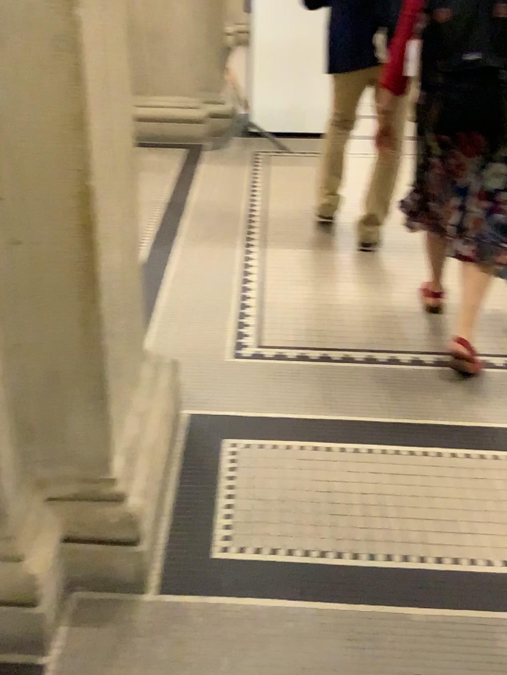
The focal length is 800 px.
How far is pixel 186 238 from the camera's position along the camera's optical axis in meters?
3.80

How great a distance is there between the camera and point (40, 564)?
1.70m

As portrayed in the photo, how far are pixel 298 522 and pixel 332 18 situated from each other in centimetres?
223

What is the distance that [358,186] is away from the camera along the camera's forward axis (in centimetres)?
378

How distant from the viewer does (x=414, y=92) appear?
2.48 meters

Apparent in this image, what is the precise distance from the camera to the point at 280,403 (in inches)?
102

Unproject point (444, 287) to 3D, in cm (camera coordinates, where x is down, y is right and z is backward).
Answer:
(-21, 79, -331)

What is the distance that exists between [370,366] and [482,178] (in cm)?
74

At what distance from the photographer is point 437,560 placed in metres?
2.02

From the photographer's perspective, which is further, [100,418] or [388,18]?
[388,18]

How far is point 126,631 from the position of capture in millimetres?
1802

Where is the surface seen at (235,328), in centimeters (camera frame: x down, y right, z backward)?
(-3, -7, -302)

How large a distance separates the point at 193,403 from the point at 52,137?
50.3 inches

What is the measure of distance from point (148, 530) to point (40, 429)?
1.40 ft

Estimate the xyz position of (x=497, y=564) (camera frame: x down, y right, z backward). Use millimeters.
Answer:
(550, 592, -1998)

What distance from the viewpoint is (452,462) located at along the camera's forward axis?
7.73 feet

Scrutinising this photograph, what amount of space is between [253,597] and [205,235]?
225cm

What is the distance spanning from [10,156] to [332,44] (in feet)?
7.31

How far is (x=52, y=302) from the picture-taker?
5.36 ft
